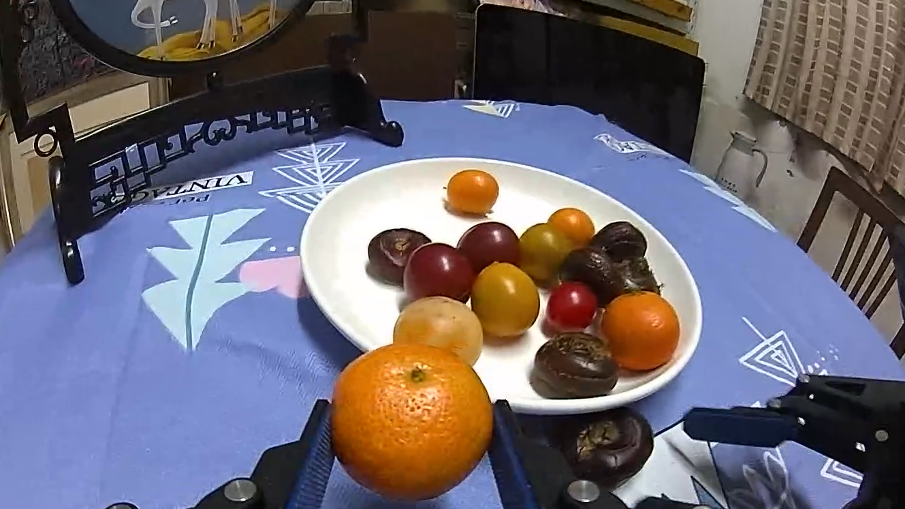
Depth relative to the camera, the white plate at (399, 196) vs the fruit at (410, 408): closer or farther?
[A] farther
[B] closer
A
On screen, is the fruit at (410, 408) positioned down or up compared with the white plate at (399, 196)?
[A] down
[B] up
A
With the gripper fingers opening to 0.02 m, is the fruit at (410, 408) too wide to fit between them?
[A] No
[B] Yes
B
